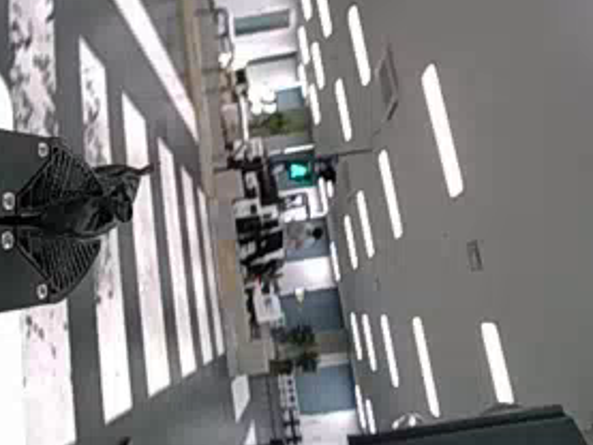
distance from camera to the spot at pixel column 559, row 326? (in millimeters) Maybe 3091 millimeters.
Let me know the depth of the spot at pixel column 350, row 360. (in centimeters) Looks like 1091.7 centimeters.
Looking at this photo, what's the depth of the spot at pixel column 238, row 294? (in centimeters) Approximately 689.7 centimeters.
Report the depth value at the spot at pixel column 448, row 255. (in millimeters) The spot at pixel column 448, row 255 sits about 4838 millimeters away.
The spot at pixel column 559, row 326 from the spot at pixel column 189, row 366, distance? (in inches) Best guess: 112.9 inches.
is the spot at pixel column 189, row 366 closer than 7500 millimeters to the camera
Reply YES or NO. YES
